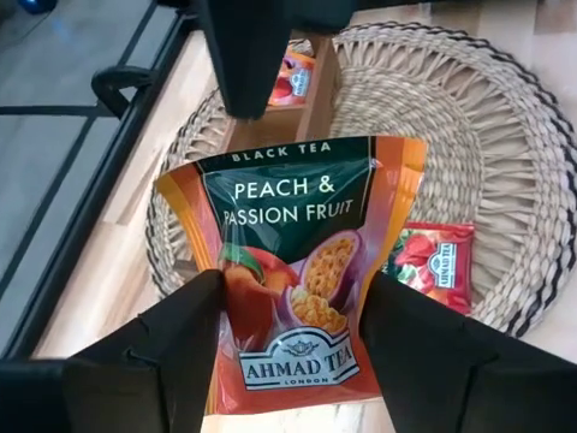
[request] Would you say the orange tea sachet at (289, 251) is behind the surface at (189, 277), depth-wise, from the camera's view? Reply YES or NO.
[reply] NO
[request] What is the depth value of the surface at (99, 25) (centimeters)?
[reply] approx. 242.7 cm
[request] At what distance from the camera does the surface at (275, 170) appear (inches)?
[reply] approx. 3.6 in
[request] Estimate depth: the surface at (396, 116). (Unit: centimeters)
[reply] approx. 36.0 cm
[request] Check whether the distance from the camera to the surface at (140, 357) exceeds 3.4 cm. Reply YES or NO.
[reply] YES
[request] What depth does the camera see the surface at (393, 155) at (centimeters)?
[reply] approx. 9.2 cm
